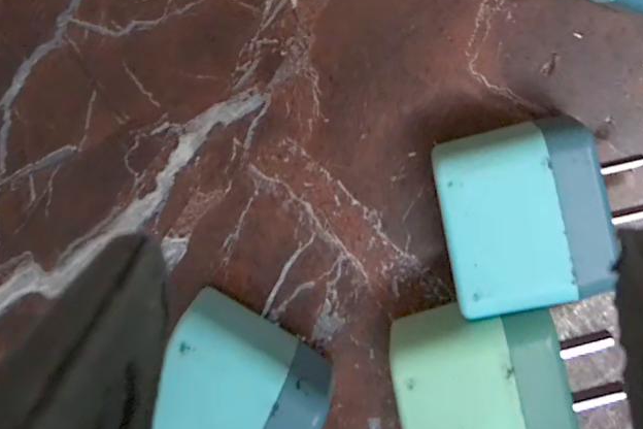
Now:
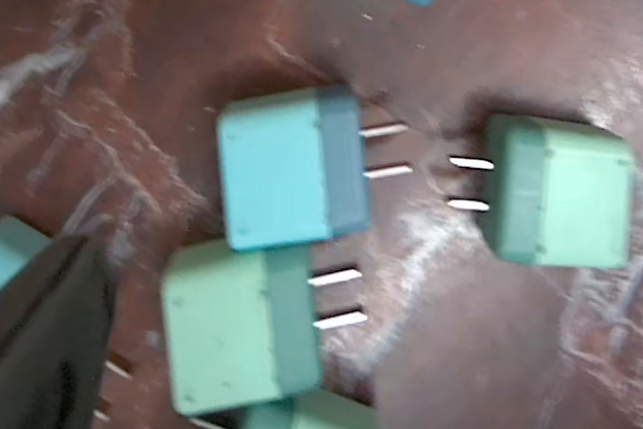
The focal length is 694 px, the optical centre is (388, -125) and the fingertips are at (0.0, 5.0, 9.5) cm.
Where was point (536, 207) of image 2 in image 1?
out of view
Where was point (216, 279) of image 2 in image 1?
[452, 356]
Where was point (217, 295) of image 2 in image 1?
[456, 374]
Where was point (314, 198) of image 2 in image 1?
[557, 252]
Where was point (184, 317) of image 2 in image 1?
[420, 402]
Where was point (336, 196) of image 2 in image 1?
[580, 248]
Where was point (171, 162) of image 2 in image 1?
[375, 217]
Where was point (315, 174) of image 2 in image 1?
[555, 223]
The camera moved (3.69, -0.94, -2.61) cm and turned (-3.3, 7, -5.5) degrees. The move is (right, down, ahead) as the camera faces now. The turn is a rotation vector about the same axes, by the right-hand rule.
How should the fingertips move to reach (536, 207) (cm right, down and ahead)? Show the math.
Match in image 1: out of view, so can't triangulate
Depth: about 23.0 cm
Right of the camera: about 4.9 cm
Down from the camera: about 10.3 cm
From the fingertips = (right, down, depth) - fingertips = (4.9, 10.3, 23.0) - (0.0, 5.0, 9.5) = (4.9, 5.3, 13.5) cm
Between the fingers? no
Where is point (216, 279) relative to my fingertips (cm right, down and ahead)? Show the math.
Match in image 1: (452, 356)
Lens distortion: small
Without the rotation = (452, 356) rotated by (3.3, -7, 5.5) degrees = (324, 299)
Disparity in x = 324 - 216 = 108 px
Pixels from centre = 324 - 388 = -64 px
Depth = (focal length * move right - pixels from centre * move ahead) / disparity = (694 * 3.69 - (-64) * (-2.61)) / 108 = (2560.86 - 167.04) / 108 = 2393.82 / 108 = 22.2 cm
Right of the camera: about -5.5 cm
Down from the camera: about 12.2 cm
From the fingertips = (right, down, depth) - fingertips = (-5.5, 12.2, 22.2) - (0.0, 5.0, 9.5) = (-5.5, 7.2, 12.7) cm
Between the fingers? no
